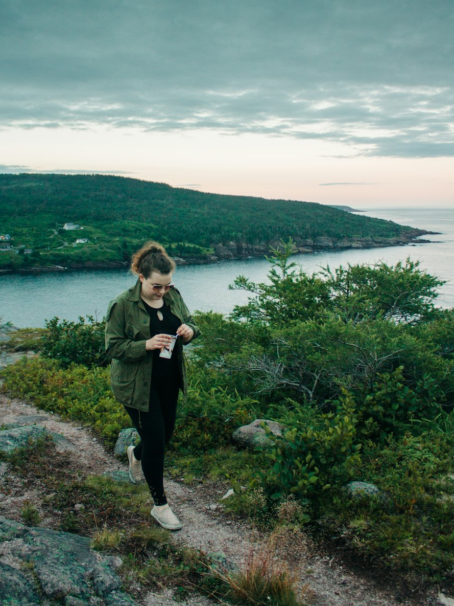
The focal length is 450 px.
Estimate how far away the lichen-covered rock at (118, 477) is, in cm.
462.9
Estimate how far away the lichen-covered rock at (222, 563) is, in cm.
319.9
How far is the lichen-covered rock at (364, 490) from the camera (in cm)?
406.2
